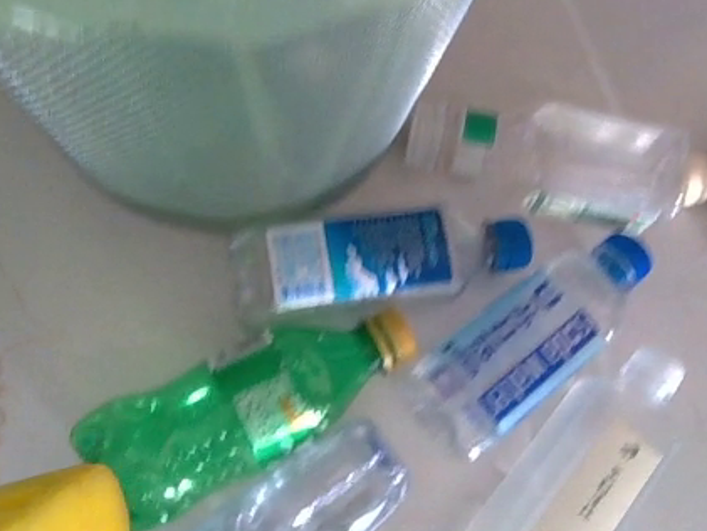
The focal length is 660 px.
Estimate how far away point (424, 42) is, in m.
0.240
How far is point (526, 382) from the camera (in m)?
0.329
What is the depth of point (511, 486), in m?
0.372
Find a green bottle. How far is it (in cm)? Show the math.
Location: (215, 425)
Edge pixels: (226, 358), (280, 457)
Size in pixels = sqrt((280 - 226)**2 + (457 - 358)**2) = 113 px
Physical size ~ 5.1 cm
Depth = focal length * physical size / size in pixels = 660 * 5.1 / 113 = 29.8 cm
